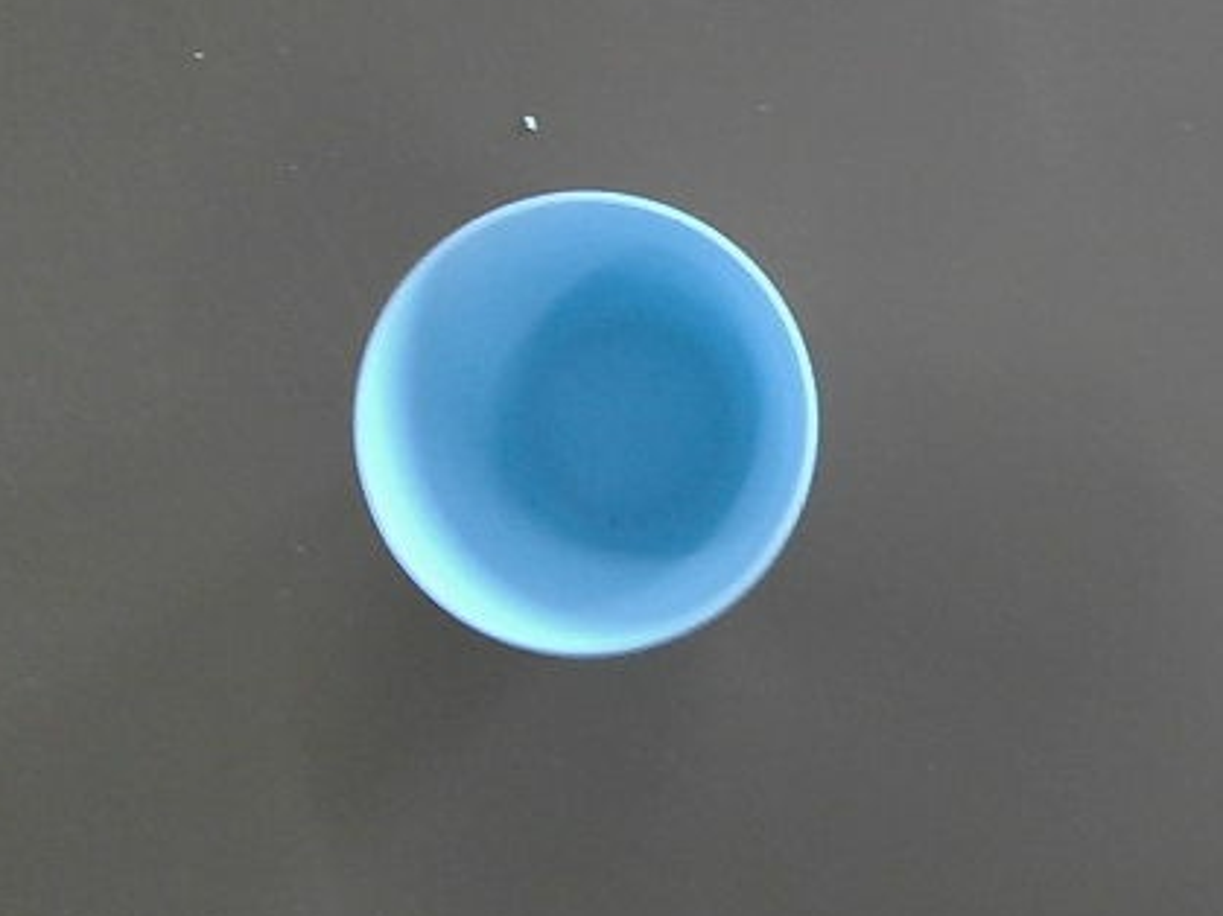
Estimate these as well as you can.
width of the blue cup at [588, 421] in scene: 3.0 inches
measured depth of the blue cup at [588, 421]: 11.8 inches
